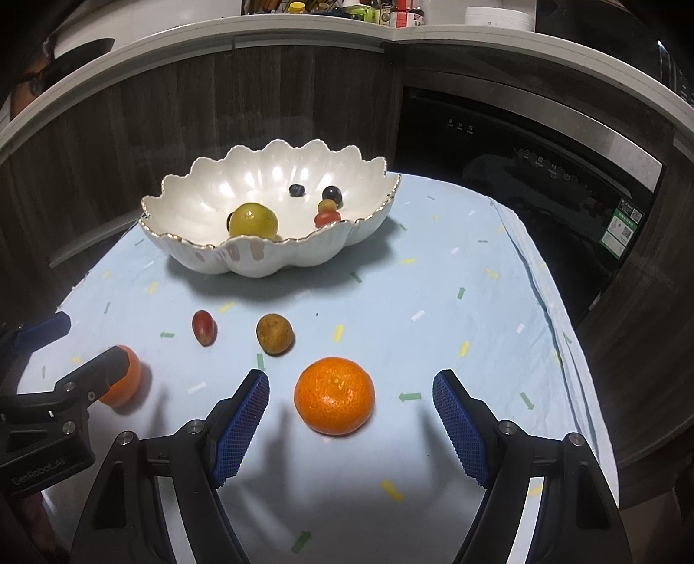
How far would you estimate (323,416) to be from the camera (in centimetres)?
12.5

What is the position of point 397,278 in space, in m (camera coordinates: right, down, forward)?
(0.044, -0.019, 0.242)

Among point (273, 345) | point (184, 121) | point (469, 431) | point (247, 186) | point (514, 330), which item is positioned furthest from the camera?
point (184, 121)

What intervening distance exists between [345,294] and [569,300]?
40.9cm

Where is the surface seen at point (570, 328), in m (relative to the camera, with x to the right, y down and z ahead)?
(0.221, 0.029, 0.200)

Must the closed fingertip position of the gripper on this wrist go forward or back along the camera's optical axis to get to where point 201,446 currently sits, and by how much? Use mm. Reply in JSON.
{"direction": "back", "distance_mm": 65}

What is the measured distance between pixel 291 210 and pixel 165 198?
6.37 inches

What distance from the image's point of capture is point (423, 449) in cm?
13.6

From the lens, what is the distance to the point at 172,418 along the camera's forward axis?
0.441 feet

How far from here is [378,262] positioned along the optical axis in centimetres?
25.8

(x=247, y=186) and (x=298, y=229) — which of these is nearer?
(x=298, y=229)

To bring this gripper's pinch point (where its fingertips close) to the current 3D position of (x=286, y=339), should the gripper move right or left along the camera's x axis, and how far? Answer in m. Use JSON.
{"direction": "left", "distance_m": 0.044}

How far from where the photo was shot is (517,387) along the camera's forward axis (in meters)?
0.162

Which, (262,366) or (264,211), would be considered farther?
(264,211)

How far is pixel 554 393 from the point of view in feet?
0.505

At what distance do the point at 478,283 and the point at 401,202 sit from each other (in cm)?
17.4

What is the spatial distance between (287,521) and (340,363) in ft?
0.315

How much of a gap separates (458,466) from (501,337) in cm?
11.4

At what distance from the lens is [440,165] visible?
0.525 metres

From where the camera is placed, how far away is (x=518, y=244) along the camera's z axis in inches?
11.38

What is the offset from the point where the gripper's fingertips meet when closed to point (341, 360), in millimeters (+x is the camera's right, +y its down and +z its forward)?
(-6, -2, 17)

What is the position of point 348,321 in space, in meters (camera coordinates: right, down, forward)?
(-0.001, 0.017, 0.205)

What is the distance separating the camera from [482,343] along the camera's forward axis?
190 mm

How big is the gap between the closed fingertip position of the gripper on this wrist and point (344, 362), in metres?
0.015

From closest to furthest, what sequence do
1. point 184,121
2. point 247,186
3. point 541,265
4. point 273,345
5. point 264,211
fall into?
point 273,345
point 264,211
point 541,265
point 247,186
point 184,121

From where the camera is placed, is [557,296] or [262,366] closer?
[262,366]

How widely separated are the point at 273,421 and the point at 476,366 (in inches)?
5.65
